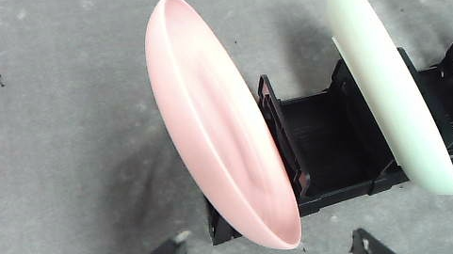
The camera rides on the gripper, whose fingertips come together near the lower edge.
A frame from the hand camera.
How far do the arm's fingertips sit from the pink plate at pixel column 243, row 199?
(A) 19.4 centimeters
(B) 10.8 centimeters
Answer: B
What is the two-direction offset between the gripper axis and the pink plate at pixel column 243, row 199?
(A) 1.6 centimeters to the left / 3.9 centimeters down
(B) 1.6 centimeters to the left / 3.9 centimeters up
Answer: A
